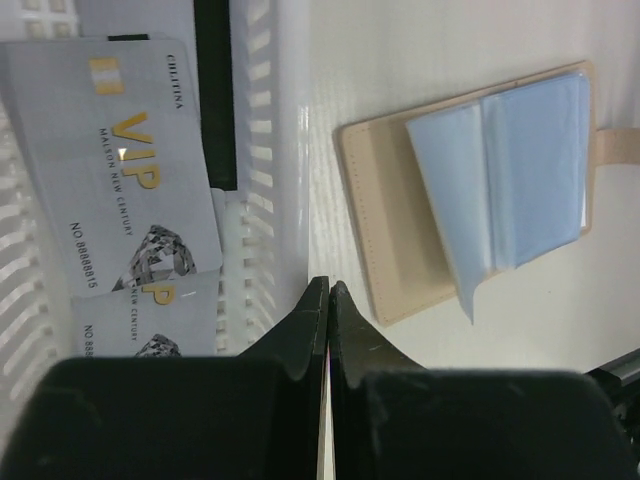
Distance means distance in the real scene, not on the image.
Q: Between pixel (x=158, y=34) and pixel (x=475, y=322), what's the distance?
A: 21.7 cm
Q: Next: depth of pixel (x=475, y=322) minus depth of pixel (x=86, y=196).
A: 9.7 cm
Q: How distant is pixel (x=408, y=58) from pixel (x=86, y=196)?
A: 14.5 cm
Q: I'd like to know how much farther pixel (x=455, y=324) is than pixel (x=408, y=58) from where the camera is.
A: 5.3 cm
